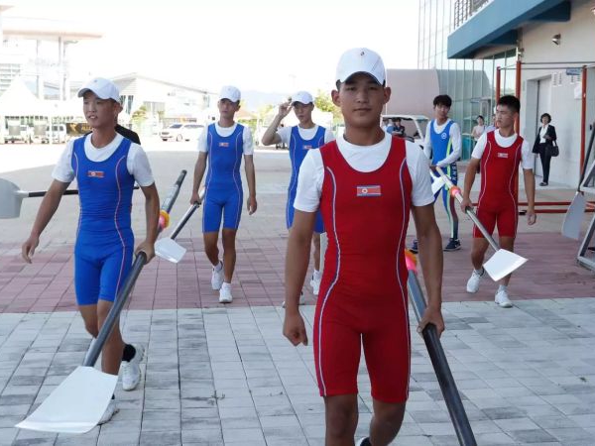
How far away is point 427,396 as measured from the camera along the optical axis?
203 inches

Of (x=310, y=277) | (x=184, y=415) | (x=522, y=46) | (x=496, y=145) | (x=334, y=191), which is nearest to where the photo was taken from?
(x=334, y=191)

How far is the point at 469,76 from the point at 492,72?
316cm

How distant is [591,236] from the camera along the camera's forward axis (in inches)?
376

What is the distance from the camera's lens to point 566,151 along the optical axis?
20.7m

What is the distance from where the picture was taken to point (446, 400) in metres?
3.00

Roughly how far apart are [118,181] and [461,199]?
3.61m

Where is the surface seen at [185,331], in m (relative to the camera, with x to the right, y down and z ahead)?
(-0.89, 0.87, 6.73)

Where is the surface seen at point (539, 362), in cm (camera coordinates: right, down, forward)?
(170, 98, 587)

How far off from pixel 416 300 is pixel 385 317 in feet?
1.53

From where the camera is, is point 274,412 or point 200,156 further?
point 200,156

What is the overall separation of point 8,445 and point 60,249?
6.81 meters

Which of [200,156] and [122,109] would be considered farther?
[200,156]

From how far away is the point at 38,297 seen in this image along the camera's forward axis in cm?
801

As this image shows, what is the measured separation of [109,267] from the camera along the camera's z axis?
4812 millimetres

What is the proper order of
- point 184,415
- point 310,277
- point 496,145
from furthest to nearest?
point 310,277
point 496,145
point 184,415

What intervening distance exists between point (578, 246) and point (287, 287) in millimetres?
8363

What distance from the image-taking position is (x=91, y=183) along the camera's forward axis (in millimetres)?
4821

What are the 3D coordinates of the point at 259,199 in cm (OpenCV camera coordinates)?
(-80, -49, 1756)

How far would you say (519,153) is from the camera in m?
7.64

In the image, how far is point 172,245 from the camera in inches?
209

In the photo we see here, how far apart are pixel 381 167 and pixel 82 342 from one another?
3.82m

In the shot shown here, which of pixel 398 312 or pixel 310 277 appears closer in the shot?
pixel 398 312
